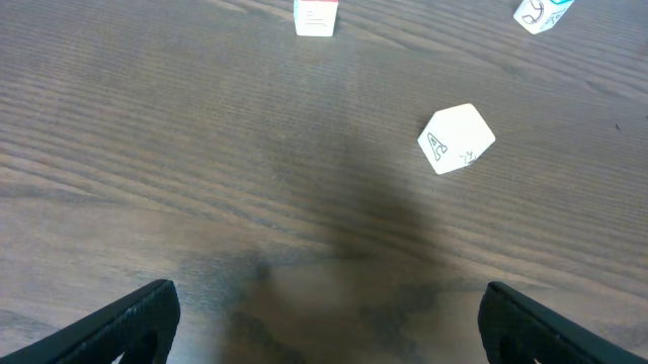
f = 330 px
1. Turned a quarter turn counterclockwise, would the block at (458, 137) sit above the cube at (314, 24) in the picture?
yes
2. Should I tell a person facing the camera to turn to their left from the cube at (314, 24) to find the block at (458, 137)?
yes
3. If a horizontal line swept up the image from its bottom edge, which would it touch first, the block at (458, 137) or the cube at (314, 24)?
the block
